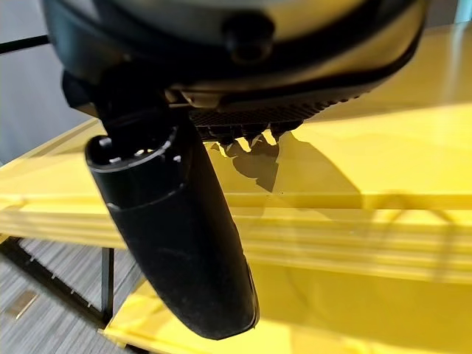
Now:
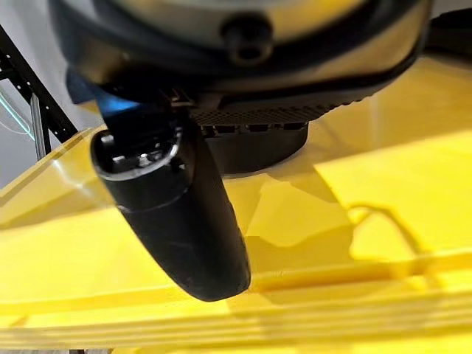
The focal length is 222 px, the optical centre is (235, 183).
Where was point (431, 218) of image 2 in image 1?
[438, 163]
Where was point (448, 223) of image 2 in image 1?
[455, 168]
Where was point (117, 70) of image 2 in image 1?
on the gripper
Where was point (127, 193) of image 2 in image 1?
on the gripper
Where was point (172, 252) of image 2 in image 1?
on the gripper
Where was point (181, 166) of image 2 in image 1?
on the gripper
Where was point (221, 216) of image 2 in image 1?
on the gripper
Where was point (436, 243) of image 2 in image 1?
[434, 182]
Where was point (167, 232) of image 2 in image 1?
on the gripper
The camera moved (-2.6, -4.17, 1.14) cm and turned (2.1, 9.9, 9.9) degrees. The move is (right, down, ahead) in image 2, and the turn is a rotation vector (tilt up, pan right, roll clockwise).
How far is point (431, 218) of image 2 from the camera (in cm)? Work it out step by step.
Same point in image 1: (438, 163)
Lens distortion: small
Corrected for the turn = (438, 163) rotated by (-2.1, -9.9, -9.9) degrees = (371, 146)
Disparity in y = 146 − 218 = -72 px
Pixels from centre = 146 − 183 = -37 px
Depth = (focal length × move down − pixels from centre × move ahead) / disparity = (222 × (-4.17) − (-37) × 1.14) / (-72) = (-925.74 − (-42.18)) / (-72) = -883.56 / (-72) = 12.3 cm
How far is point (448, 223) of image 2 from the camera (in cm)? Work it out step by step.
Same point in image 1: (455, 168)
Lens distortion: small
Corrected for the turn = (455, 168) rotated by (-2.1, -9.9, -9.9) degrees = (385, 148)
Disparity in y = 148 − 223 = -75 px
Pixels from centre = 148 − 183 = -35 px
Depth = (focal length × move down − pixels from centre × move ahead) / disparity = (222 × (-4.17) − (-35) × 1.14) / (-75) = (-925.74 − (-39.9)) / (-75) = -885.84 / (-75) = 11.8 cm
